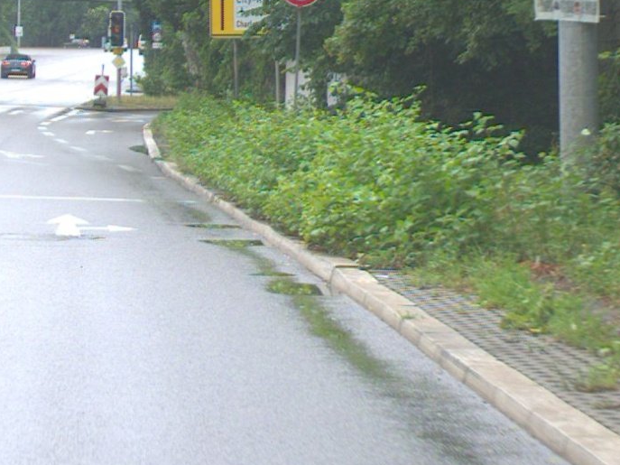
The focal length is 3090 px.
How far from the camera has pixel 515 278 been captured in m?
20.3

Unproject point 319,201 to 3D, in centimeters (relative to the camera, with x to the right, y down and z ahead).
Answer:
(8, -27, 2707)

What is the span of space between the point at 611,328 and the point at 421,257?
5.60 metres

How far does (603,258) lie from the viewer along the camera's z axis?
821 inches

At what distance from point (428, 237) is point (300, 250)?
4.49 meters

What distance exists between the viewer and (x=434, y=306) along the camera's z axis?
19.3 meters

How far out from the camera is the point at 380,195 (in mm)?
23561

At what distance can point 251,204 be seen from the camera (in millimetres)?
36074

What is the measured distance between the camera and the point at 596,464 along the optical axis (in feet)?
39.8

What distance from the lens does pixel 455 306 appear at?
19.3 meters

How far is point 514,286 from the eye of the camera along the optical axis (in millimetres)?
19383

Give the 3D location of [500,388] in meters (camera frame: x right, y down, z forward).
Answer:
(0.91, 0.75, 14.95)

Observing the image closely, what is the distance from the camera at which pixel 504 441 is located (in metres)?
12.8

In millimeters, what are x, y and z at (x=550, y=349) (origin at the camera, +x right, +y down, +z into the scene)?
(1262, 610, 16342)
